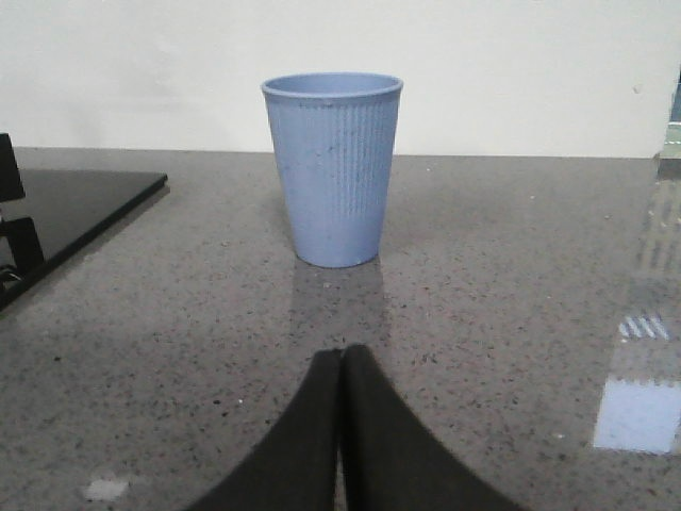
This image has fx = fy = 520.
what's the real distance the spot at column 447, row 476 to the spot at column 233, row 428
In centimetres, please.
16.3cm.

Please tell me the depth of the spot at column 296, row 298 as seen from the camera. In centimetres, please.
30.0cm.

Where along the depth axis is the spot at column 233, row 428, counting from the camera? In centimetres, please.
21.2cm.

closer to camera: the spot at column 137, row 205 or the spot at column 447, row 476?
The spot at column 447, row 476.

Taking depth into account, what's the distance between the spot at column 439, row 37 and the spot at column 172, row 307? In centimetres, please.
36.5cm.

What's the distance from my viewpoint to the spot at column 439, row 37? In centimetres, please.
50.3cm.

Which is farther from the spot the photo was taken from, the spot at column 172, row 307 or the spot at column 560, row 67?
The spot at column 560, row 67.

